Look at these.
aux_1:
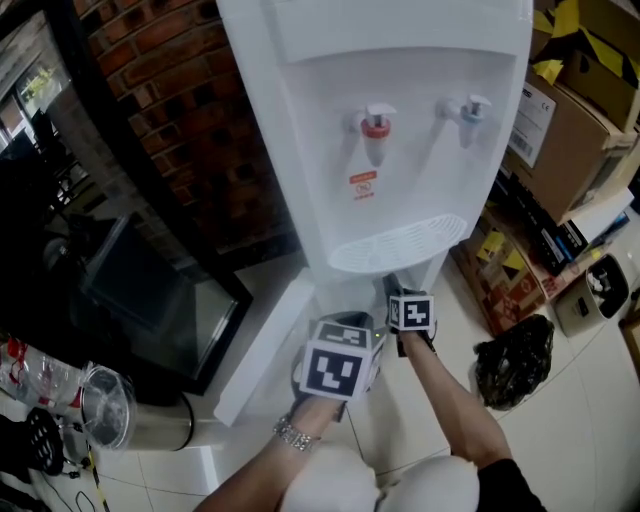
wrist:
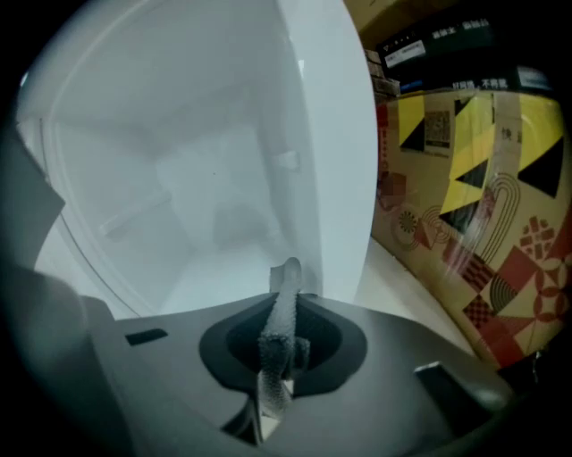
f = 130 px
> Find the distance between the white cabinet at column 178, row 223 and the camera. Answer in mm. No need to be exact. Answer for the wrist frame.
213
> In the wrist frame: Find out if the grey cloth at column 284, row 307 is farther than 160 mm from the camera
No.
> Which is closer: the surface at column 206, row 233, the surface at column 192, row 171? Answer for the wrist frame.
surface at column 192, row 171
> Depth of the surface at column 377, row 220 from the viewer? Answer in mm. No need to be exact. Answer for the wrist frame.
289
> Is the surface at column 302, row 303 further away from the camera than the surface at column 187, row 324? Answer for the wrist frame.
Yes.
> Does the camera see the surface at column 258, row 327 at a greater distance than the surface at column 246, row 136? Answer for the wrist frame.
No.
